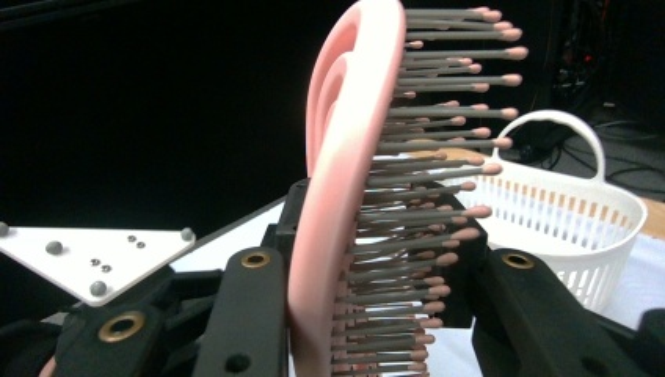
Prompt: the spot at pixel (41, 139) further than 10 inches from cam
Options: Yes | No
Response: Yes

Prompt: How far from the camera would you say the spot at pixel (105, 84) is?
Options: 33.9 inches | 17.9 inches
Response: 33.9 inches

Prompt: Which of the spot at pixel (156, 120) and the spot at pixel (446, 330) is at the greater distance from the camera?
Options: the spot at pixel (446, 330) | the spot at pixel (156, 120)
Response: the spot at pixel (156, 120)

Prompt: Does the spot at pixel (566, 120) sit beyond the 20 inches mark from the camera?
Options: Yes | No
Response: No

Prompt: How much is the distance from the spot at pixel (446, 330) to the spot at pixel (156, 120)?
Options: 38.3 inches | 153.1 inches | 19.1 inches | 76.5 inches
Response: 38.3 inches

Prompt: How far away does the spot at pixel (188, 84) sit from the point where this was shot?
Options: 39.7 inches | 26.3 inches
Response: 39.7 inches

